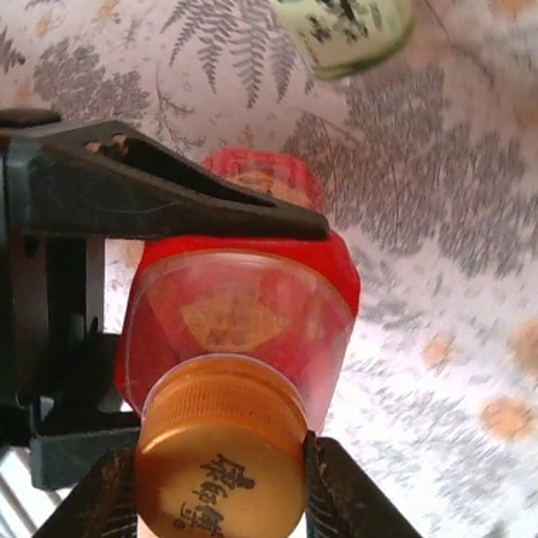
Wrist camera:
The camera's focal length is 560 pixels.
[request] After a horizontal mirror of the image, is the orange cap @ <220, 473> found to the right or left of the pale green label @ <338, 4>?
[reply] right
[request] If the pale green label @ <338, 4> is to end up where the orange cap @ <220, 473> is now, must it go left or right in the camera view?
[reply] left
